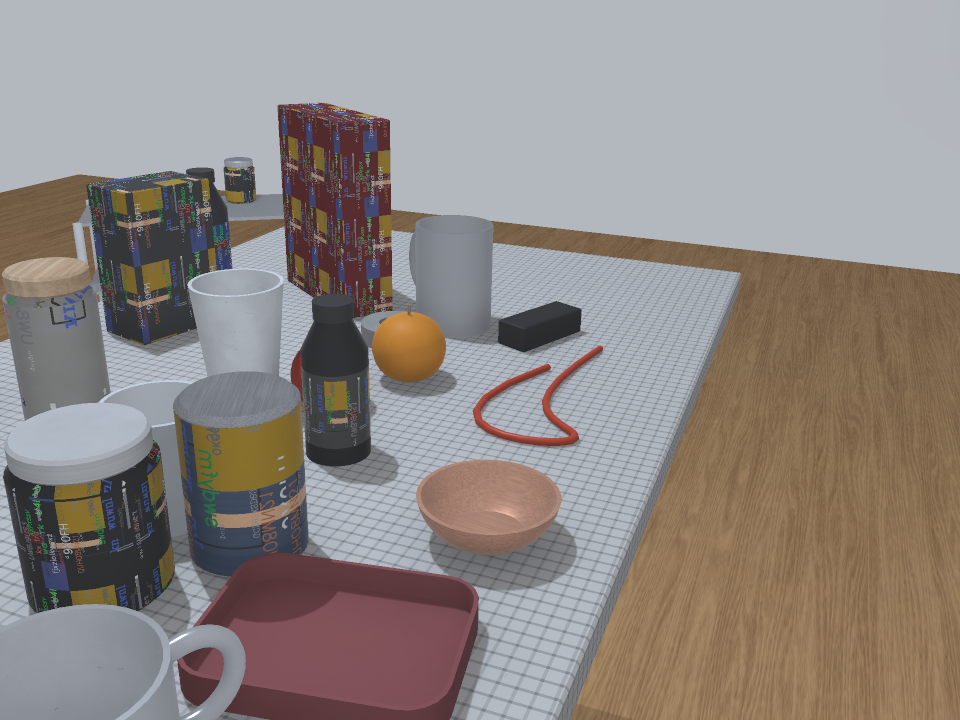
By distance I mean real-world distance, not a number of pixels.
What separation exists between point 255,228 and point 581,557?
4.779m

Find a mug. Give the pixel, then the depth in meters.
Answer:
(453, 272), 0.920 meters

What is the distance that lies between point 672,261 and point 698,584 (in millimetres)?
2771

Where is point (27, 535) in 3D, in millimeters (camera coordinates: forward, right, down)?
(493, -243, 94)

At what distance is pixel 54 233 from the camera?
4909 millimetres

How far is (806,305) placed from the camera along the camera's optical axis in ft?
13.345

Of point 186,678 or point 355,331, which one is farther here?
point 355,331

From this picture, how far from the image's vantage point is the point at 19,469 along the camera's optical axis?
0.481 meters

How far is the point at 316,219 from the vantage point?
1.006 m

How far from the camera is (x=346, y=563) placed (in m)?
0.544

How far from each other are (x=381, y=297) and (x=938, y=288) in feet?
13.299

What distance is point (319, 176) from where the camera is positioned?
977 millimetres

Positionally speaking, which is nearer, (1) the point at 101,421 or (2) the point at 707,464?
(1) the point at 101,421

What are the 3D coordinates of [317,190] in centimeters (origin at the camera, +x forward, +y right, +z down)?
(98.8, -17.5, -18.3)

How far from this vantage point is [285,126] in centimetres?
102.7

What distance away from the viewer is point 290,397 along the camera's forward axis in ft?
1.784

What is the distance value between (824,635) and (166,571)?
1.783m

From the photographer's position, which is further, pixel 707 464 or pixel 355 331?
pixel 707 464
